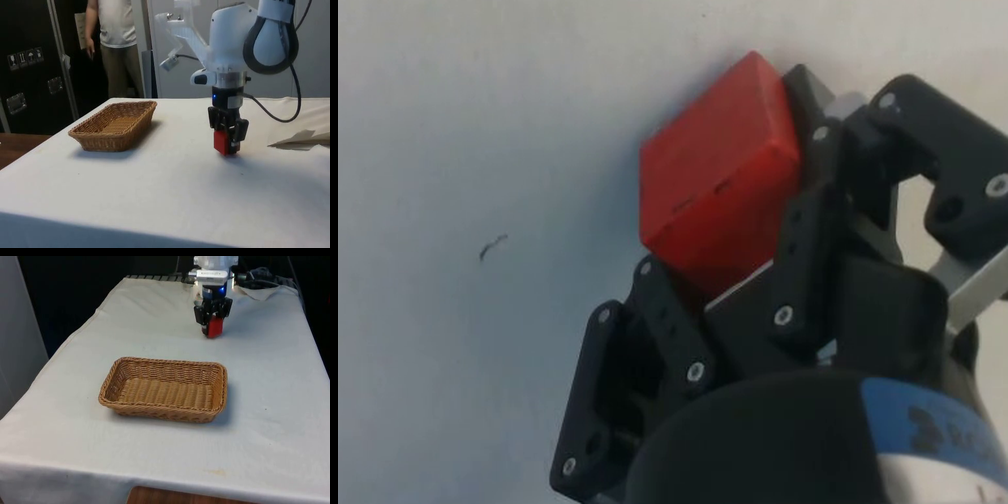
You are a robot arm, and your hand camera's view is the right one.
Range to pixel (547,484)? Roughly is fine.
Close to 39 centimetres.
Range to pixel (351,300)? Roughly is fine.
Close to 31 centimetres.
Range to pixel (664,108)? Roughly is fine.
Close to 27 centimetres.
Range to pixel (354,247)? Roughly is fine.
Close to 30 centimetres.
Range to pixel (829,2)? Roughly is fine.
Close to 25 centimetres.
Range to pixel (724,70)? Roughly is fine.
Close to 26 centimetres.
